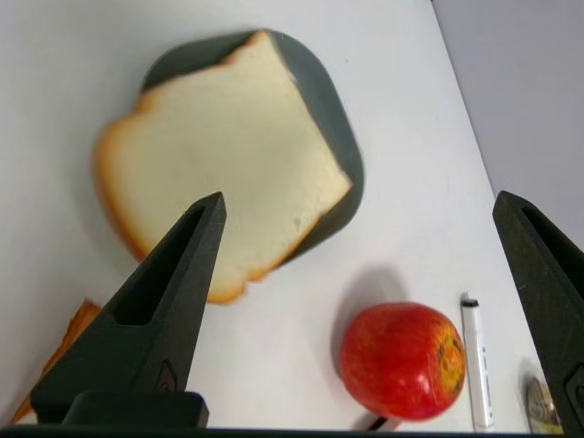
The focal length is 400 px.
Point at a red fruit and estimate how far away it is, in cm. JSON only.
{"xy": [399, 362], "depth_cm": 24.0}
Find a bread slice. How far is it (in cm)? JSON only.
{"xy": [223, 165], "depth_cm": 19.8}
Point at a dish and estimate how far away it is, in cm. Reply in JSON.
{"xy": [330, 115], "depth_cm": 27.2}
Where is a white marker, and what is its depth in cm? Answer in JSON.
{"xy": [477, 365], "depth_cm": 36.7}
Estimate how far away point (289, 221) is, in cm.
22.3
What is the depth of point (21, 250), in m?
0.18
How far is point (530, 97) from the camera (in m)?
0.36
